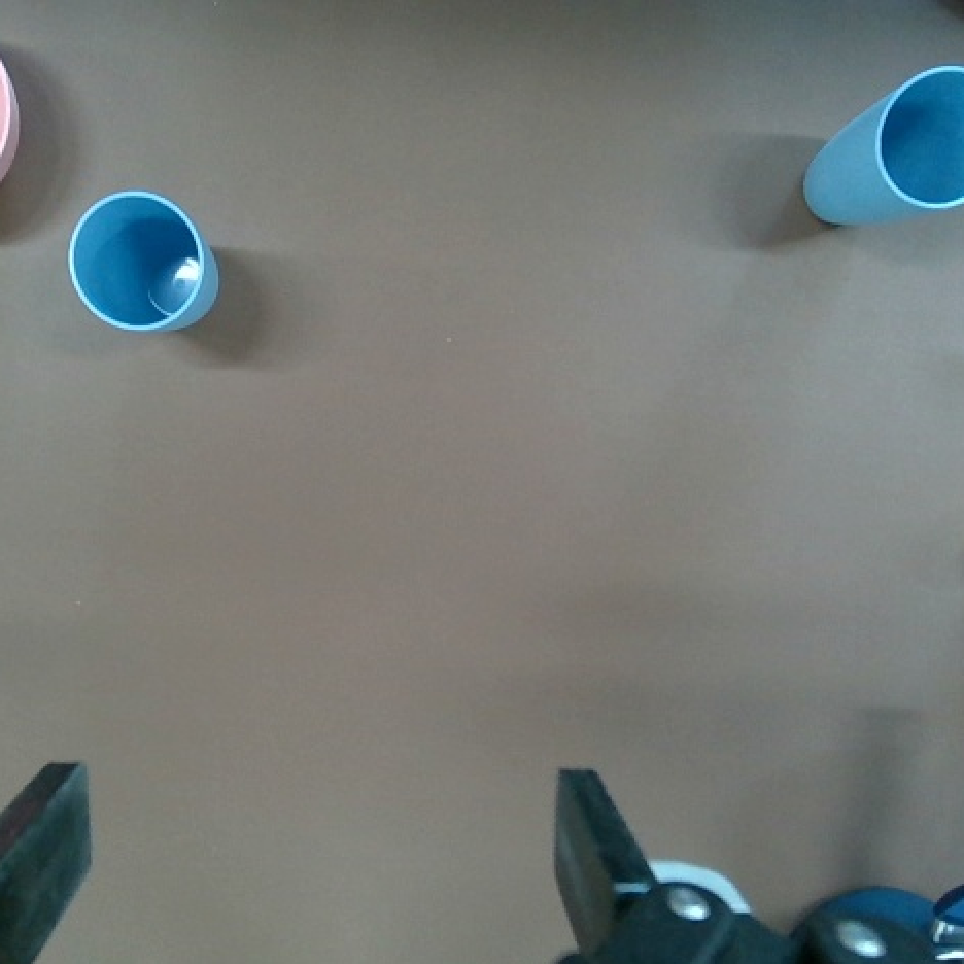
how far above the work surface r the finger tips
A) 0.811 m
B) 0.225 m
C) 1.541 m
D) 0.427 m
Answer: D
